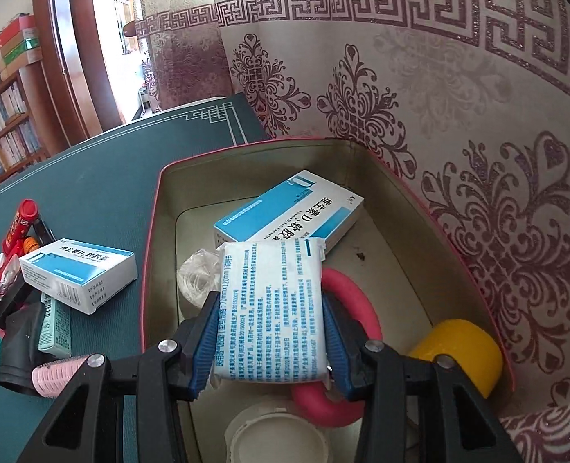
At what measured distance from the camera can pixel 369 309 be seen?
14.8 cm

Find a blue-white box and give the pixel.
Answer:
(291,212)

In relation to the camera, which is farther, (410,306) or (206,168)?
(206,168)

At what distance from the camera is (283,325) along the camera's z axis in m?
0.103

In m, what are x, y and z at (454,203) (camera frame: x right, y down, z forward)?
(0.102, -0.017, 0.126)

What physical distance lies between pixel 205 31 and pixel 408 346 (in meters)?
0.616

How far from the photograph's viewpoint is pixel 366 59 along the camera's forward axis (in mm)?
145

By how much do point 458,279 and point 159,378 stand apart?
6.49 inches

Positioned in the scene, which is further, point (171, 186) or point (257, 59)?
point (257, 59)

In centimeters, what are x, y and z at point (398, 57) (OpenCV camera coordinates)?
(7.2, -10.7, 11.6)

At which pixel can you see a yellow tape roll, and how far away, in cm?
(459,349), 9.4 cm

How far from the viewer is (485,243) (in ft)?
0.352

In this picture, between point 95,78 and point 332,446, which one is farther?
point 95,78

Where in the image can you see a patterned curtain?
[439,126]

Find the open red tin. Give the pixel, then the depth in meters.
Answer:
(150, 265), 0.128 meters

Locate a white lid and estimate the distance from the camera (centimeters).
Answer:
[279,449], 9.5 centimeters

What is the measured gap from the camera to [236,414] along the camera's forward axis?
121mm

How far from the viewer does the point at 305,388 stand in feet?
0.338

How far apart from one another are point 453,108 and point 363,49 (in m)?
0.086

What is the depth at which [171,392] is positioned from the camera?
5.9 centimetres

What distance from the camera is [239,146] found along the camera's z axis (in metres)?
0.199

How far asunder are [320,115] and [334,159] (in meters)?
0.068

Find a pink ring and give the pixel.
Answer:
(351,302)
